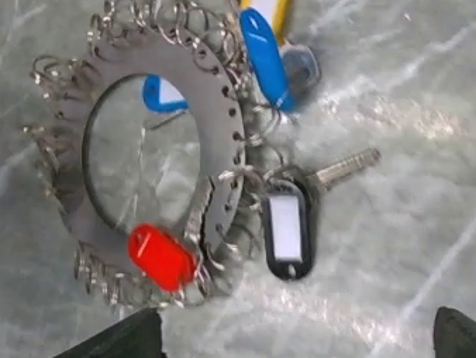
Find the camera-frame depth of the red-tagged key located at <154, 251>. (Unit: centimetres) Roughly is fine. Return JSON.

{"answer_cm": 28}

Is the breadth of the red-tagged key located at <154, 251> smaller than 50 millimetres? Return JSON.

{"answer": true}

